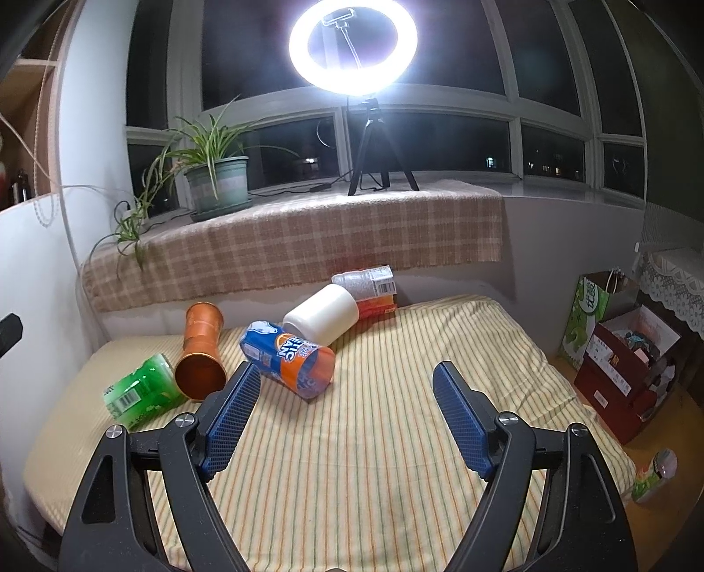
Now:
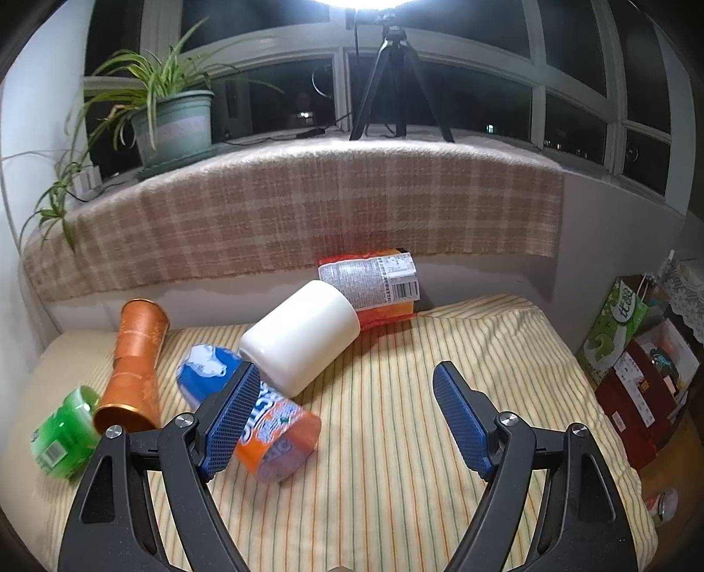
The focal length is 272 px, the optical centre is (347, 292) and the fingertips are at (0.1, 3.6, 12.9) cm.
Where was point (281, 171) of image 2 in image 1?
[306, 218]
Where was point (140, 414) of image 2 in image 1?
[215, 361]
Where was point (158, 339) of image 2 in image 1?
[218, 329]
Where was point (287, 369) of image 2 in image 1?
[315, 331]
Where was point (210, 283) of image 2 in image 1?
[255, 293]
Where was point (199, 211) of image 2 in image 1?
[251, 243]
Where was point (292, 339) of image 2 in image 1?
[317, 314]
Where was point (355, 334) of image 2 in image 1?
[356, 317]
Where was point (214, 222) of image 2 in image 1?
[262, 250]
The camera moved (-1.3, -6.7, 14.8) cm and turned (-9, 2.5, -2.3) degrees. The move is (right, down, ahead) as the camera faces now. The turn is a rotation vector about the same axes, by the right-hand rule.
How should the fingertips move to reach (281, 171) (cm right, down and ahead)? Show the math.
Same point in image 1: (306, 218)
Lens distortion: too large to triangulate
Depth by eye ~ 24.1 cm
Right of the camera ~ -6.5 cm
Down from the camera ~ -11.8 cm
Offset = (right, down, depth) - fingertips = (-6.5, -11.8, 24.1) - (0.1, 3.6, 12.9) = (-6.6, -15.4, 11.2) cm
Between the fingers? no
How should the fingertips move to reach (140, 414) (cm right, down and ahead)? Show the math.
Same point in image 1: (215, 361)
Lens distortion: too large to triangulate
Depth by eye ~ 15.3 cm
Right of the camera ~ -16.6 cm
Down from the camera ~ 9.8 cm
Offset = (right, down, depth) - fingertips = (-16.6, 9.8, 15.3) - (0.1, 3.6, 12.9) = (-16.7, 6.2, 2.4) cm
Between the fingers? no
